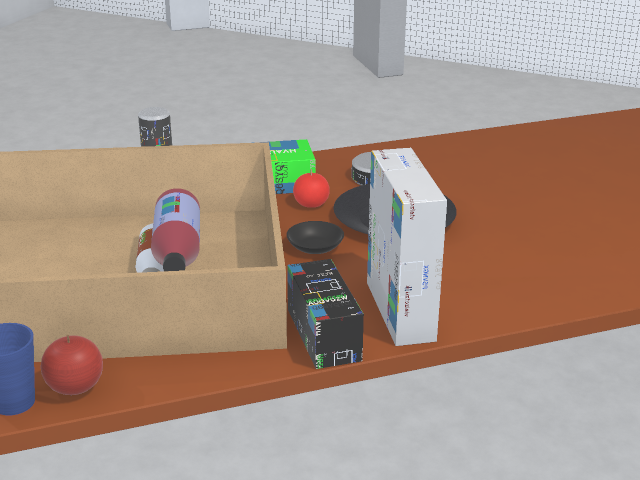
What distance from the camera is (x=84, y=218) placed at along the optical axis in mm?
1602

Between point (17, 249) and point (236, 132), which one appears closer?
point (17, 249)

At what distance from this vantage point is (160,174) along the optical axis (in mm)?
1581

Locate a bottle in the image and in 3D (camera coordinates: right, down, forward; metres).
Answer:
(176, 229), at (-0.197, -0.014, 1.355)

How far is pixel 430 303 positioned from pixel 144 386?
0.376 metres

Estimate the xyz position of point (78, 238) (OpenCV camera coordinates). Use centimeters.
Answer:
(-37.7, -0.2, 154.4)

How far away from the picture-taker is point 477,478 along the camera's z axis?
201.0 centimetres

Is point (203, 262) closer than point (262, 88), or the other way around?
point (203, 262)

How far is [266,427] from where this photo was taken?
214.7 centimetres

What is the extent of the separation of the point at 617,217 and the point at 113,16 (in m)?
3.710

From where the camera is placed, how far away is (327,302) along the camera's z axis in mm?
1254

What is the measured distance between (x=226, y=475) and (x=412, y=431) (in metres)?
0.414

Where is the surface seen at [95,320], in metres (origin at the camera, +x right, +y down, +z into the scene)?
(-0.282, 0.101, 1.243)

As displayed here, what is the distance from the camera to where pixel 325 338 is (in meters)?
1.234

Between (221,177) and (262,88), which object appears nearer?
(221,177)

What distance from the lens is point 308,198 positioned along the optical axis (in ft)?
5.296

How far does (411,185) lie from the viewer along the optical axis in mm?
1240

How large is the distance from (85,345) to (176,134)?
2.438 m
